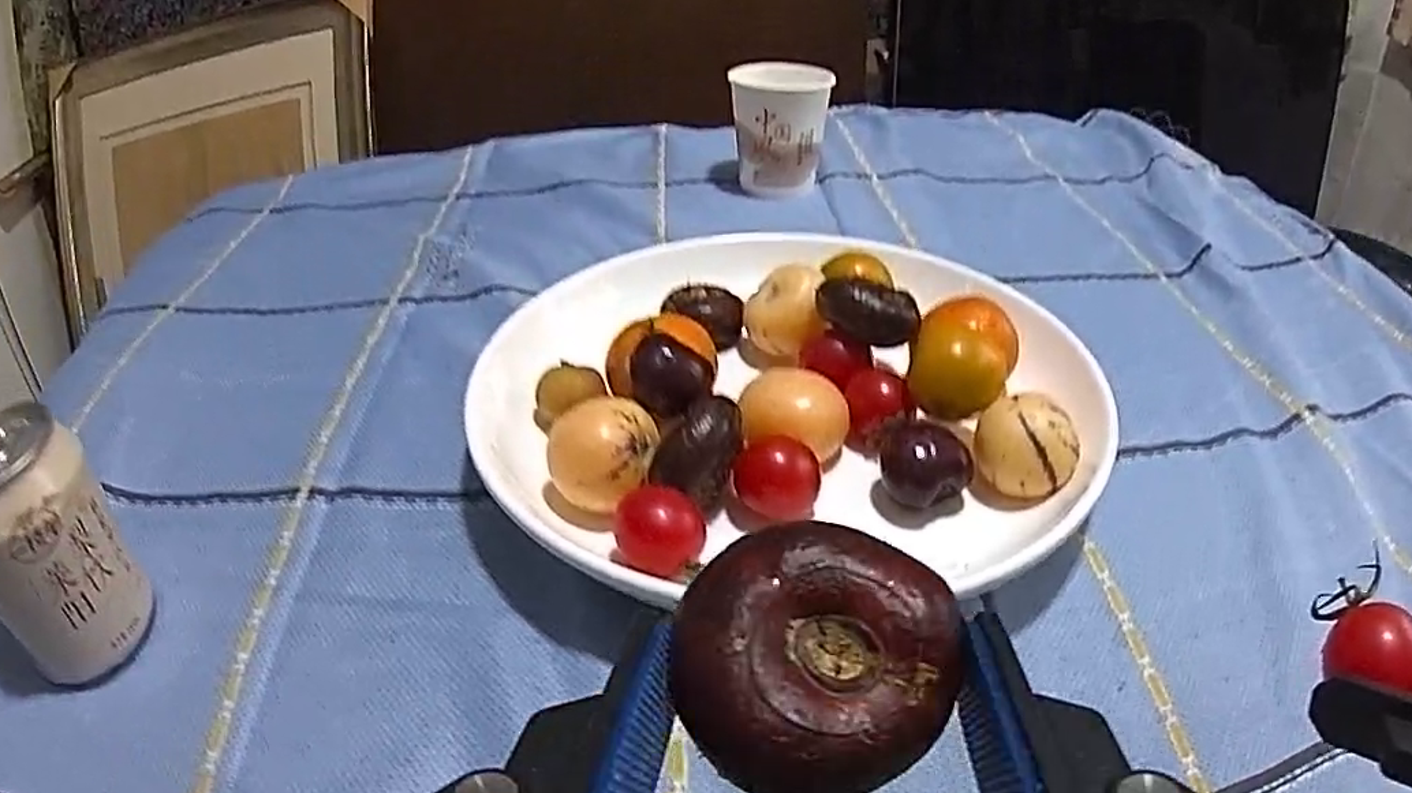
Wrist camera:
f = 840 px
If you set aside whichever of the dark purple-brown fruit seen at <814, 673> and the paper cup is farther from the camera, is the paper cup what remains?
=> no
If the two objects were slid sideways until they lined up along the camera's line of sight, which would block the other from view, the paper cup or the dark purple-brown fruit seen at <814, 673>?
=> the dark purple-brown fruit
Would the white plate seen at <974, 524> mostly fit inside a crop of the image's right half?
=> yes
